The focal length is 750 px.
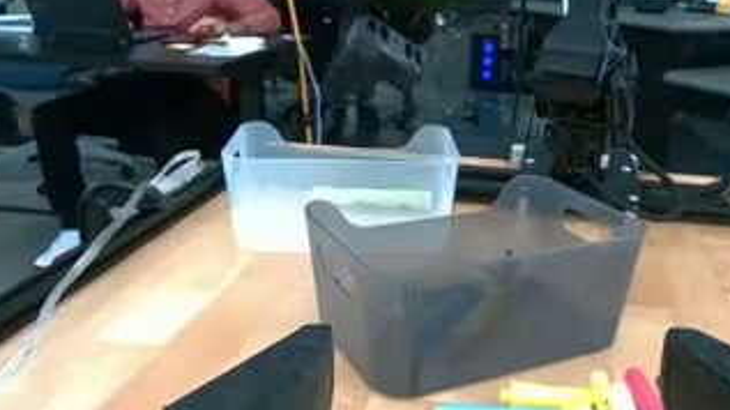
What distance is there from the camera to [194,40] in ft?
7.914

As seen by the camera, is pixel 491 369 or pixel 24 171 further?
pixel 24 171

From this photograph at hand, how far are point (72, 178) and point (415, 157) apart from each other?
227.7cm

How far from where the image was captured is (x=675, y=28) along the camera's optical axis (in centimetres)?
120.9

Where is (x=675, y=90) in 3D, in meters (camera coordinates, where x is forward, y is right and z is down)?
(1.214, 0.522, -0.191)

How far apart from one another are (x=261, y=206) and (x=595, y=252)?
0.958 ft

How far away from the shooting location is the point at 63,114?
8.594ft

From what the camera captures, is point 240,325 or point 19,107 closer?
point 240,325

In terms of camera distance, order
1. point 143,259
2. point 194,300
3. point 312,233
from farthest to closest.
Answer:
point 143,259 → point 194,300 → point 312,233

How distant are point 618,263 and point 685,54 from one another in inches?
36.15

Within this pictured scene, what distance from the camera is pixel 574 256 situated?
430 millimetres

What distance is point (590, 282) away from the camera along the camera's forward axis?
1.459 feet

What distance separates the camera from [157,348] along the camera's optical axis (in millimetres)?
479

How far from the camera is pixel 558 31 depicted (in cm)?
66.8

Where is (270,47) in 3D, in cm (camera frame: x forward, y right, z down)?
(223.7, -27.1, -46.1)

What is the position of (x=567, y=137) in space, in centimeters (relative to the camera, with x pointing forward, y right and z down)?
(71.6, 19.8, -6.6)

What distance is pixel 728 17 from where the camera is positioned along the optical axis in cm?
132.8

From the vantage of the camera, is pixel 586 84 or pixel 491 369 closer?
pixel 491 369

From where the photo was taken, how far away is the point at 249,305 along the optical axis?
0.538 meters

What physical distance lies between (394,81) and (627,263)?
0.197 m

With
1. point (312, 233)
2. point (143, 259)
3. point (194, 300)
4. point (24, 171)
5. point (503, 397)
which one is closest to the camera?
point (503, 397)

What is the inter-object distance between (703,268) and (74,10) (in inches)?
85.34

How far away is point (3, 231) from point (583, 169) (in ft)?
9.244
